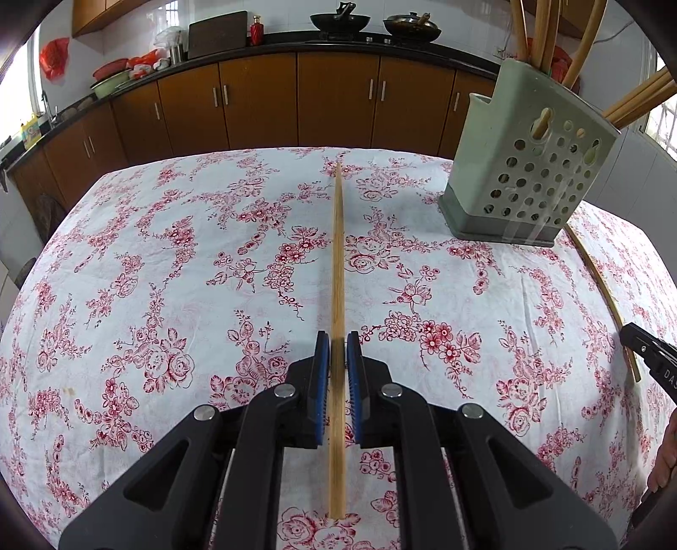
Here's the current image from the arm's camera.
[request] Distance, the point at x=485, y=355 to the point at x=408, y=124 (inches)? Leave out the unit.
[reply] 51.8
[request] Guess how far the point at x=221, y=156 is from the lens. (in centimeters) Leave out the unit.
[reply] 25.5
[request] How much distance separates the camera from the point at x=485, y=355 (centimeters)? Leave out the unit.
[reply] 12.7
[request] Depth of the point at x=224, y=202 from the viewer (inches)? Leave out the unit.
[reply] 7.9
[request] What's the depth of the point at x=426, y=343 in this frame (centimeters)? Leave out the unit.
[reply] 13.2
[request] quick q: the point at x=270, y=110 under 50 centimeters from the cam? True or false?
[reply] false
